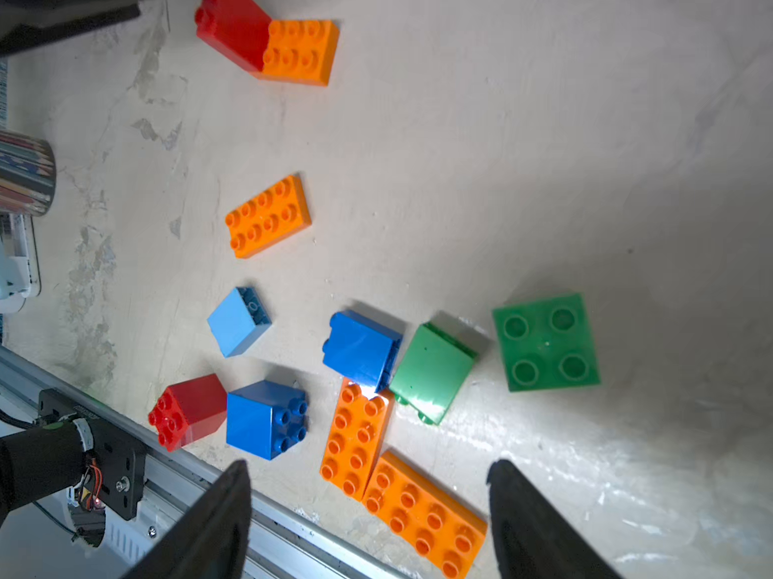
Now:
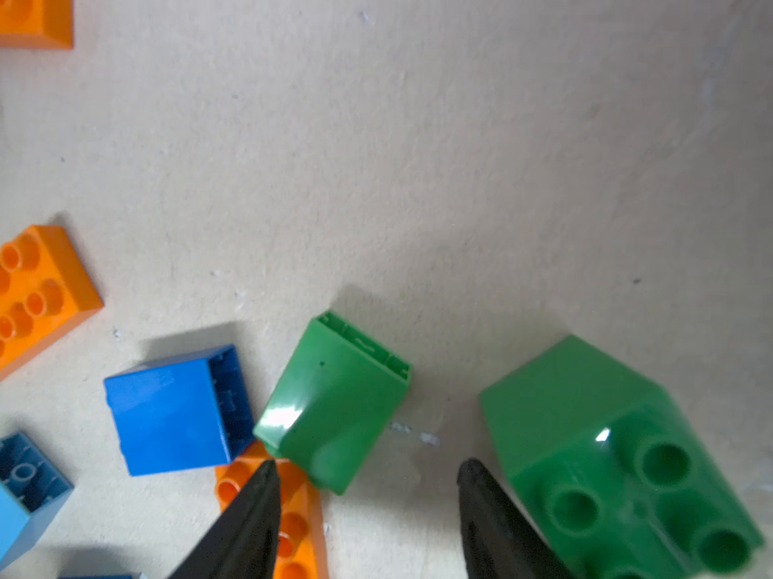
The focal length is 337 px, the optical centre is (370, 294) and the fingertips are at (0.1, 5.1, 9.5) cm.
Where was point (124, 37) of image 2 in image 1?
[354, 82]
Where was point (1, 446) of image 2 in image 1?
[245, 289]
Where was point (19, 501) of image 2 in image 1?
[251, 317]
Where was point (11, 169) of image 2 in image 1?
[282, 145]
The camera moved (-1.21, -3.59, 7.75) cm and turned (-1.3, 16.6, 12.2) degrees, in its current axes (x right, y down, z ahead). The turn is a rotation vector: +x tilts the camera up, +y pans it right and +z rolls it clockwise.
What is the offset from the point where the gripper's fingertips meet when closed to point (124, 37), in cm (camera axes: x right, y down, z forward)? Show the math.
Match in image 1: (354, 82)
Lens distortion: small, but non-square pixels can throw off triangulation
Depth ≈ 10.9 cm
Right of the camera ≈ -8.0 cm
Down from the camera ≈ -7.8 cm
From the fingertips = (right, down, depth) - fingertips = (-8.0, -7.8, 10.9) - (0.1, 5.1, 9.5) = (-8.1, -12.9, 1.4) cm
If I closed now, would that point be between the fingertips? no
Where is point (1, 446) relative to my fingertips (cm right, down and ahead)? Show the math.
Match in image 1: (245, 289)
Lens distortion: small, but non-square pixels can throw off triangulation
Depth ≈ 12.9 cm
Right of the camera ≈ -14.2 cm
Down from the camera ≈ 5.5 cm
From the fingertips = (right, down, depth) - fingertips = (-14.2, 5.5, 12.9) - (0.1, 5.1, 9.5) = (-14.3, 0.4, 3.4) cm
If I closed now, would that point be between the fingertips? no
